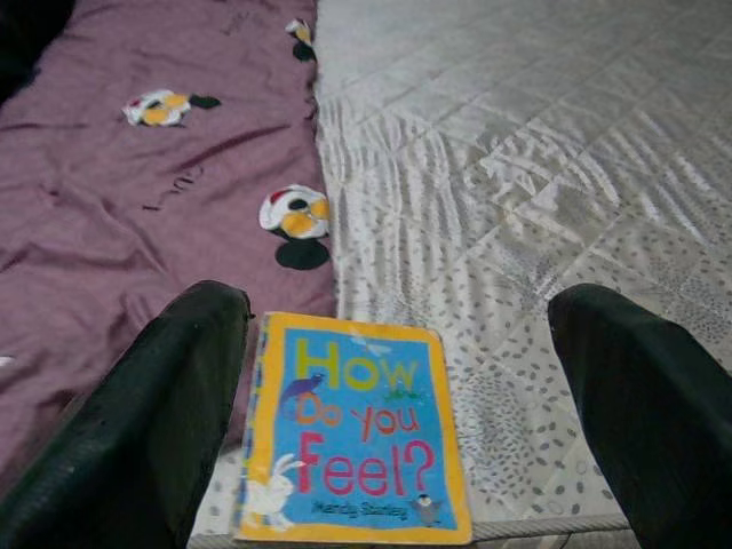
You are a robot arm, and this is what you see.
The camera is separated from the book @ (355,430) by 14.3 in.
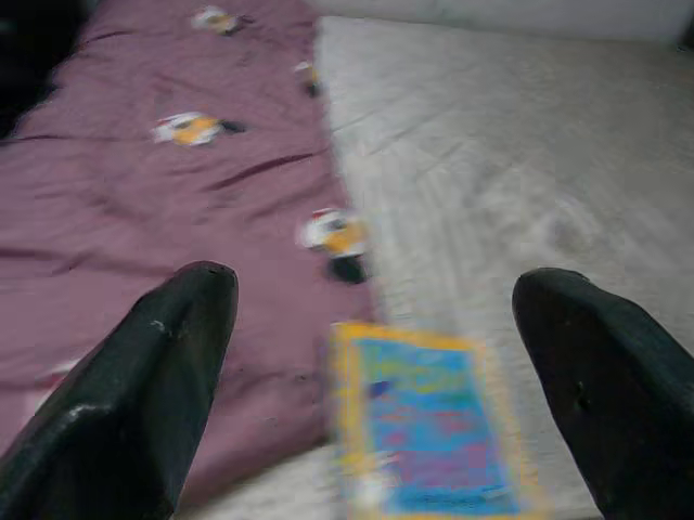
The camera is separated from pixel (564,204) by 27.3 in.
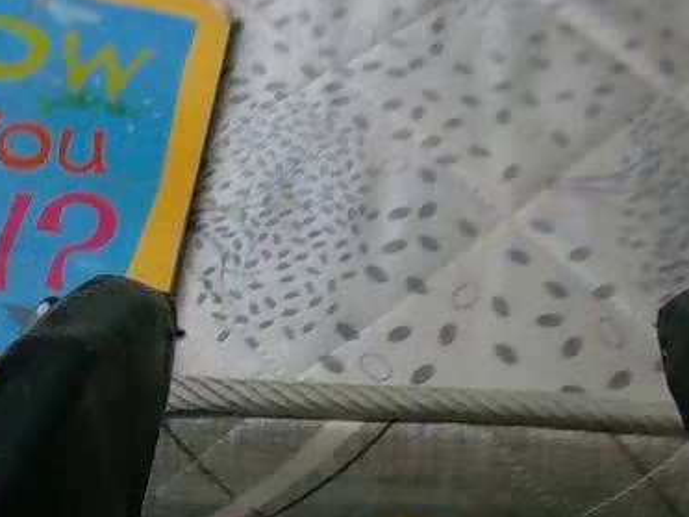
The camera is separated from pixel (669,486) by 9.4 in.
